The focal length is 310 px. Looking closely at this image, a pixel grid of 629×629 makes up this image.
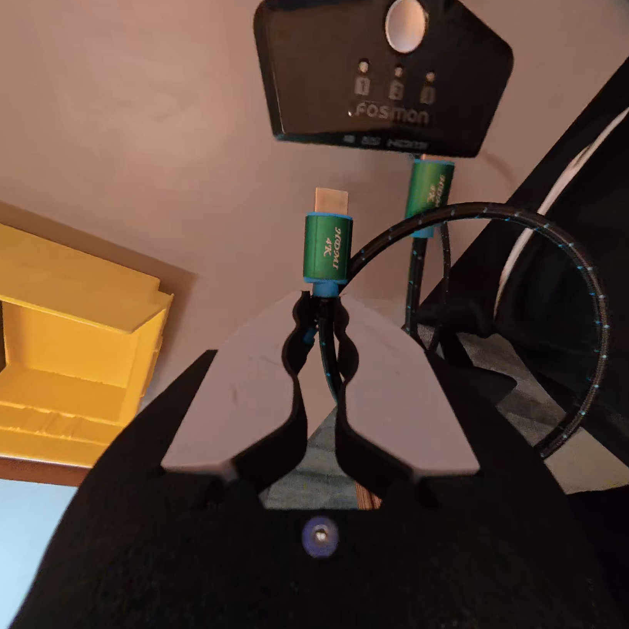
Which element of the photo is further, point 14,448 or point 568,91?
point 14,448

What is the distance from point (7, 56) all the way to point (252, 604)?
0.35 m

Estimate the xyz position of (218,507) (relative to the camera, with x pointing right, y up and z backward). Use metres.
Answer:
(-0.019, -0.038, -0.060)

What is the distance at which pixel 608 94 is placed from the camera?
1.010 feet

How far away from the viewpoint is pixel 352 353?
0.314 ft

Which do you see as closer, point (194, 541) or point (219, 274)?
point (194, 541)

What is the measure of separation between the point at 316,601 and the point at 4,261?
1.053ft

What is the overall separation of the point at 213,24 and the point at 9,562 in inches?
40.33

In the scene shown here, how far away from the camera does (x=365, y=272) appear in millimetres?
343

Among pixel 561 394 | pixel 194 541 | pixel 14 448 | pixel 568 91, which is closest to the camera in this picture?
pixel 194 541

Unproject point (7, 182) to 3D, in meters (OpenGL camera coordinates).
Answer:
(-0.253, 0.108, -0.267)

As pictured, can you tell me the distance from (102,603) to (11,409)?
1.400 ft

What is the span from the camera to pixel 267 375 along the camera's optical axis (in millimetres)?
84

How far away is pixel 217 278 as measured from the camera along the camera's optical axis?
33.4 centimetres

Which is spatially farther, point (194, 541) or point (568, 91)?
point (568, 91)

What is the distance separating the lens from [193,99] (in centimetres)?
24.5

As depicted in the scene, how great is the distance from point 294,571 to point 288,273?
0.30 metres

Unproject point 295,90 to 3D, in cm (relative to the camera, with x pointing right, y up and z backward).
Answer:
(-0.6, 7.7, -11.0)

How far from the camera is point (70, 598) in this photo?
0.04 metres

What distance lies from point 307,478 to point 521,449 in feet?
7.61

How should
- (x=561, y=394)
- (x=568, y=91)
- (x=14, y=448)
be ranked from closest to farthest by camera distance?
(x=568, y=91)
(x=14, y=448)
(x=561, y=394)

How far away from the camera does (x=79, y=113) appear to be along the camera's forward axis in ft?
0.80

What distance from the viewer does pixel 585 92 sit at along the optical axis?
0.26m
